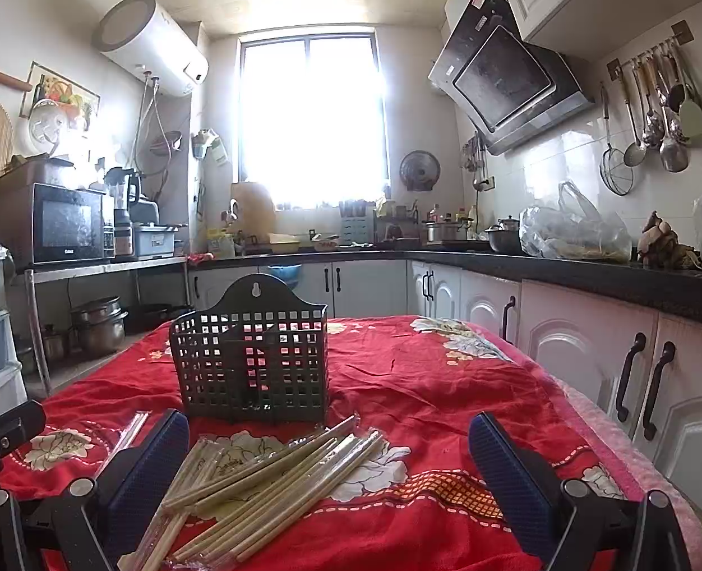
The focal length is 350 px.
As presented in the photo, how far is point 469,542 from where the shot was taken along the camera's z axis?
16.7cm

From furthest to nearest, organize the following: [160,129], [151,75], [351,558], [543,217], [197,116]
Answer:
1. [197,116]
2. [160,129]
3. [151,75]
4. [543,217]
5. [351,558]

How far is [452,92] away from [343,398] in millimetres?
1835

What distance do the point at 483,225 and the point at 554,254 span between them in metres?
1.532

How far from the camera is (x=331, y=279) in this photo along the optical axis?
6.107 feet

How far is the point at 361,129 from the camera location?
2.412m

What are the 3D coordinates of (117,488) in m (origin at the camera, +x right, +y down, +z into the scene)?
(-0.056, 0.048, 0.058)

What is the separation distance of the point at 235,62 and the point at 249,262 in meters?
1.777

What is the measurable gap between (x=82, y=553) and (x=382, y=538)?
0.194m

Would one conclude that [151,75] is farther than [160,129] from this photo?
No

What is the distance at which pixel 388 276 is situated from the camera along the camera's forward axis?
1.867m

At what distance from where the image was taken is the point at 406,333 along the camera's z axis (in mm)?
692

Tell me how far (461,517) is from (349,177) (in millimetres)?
2426

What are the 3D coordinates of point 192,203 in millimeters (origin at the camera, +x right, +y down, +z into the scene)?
(-1054, -570, 2101)

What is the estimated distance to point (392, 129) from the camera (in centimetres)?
234.0

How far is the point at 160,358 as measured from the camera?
0.565m

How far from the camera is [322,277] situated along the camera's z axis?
1859 mm

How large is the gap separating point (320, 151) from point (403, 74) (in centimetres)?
92.1

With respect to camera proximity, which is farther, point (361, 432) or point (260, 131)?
point (260, 131)

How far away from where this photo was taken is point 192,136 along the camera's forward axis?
2027 mm

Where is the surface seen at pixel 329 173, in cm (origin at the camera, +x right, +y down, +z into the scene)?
(-14.5, -81.8, 242.1)

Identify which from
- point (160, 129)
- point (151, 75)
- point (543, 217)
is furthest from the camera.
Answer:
point (160, 129)

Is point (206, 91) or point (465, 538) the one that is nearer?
point (465, 538)
